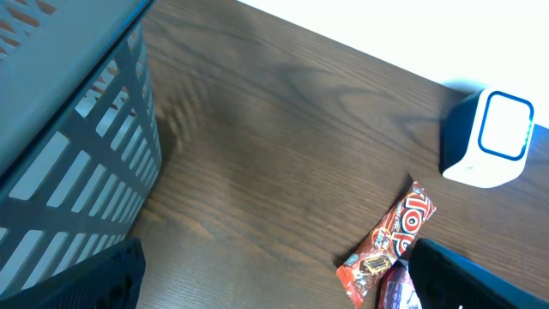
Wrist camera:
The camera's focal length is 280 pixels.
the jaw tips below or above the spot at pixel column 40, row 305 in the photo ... above
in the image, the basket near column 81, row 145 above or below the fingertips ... above
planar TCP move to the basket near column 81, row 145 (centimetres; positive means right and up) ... (-9.7, 1.6)
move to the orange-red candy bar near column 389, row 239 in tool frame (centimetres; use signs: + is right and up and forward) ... (14.3, -17.4, 19.5)
